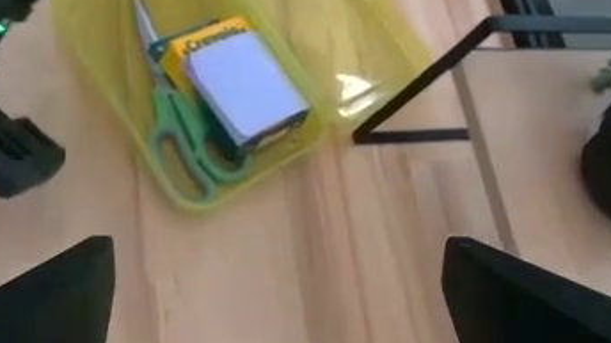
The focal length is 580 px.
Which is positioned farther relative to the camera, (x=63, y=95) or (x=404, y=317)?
(x=404, y=317)

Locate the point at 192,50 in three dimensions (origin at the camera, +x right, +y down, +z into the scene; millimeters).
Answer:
(-86, -91, 428)

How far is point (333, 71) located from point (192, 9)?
0.439 ft

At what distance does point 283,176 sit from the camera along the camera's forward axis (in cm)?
46.5

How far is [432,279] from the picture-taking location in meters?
0.486

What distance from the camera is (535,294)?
8.5cm

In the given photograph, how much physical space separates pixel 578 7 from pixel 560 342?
2230 millimetres

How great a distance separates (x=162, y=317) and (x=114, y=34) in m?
0.225

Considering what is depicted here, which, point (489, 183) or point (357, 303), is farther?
point (357, 303)

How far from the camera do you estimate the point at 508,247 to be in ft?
1.135

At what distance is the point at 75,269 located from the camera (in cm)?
8.6

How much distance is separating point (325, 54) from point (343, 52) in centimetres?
1.8

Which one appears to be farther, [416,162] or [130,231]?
[416,162]

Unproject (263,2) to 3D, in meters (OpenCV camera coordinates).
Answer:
(-0.038, -0.151, 0.513)

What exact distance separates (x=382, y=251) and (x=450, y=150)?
12.3 cm

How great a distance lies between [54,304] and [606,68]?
1.383 ft

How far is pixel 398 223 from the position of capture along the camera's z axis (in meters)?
0.492

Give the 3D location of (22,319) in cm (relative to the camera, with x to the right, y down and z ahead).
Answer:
(-3.5, 1.8, 6.8)

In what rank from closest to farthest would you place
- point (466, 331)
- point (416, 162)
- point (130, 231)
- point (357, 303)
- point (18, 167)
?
point (466, 331)
point (18, 167)
point (130, 231)
point (357, 303)
point (416, 162)

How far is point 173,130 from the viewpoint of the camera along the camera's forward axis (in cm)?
42.7

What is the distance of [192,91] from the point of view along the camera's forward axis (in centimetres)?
42.6

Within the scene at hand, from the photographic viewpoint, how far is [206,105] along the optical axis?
1.378 feet

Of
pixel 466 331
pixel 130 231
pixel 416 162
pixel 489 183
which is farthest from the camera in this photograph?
pixel 416 162
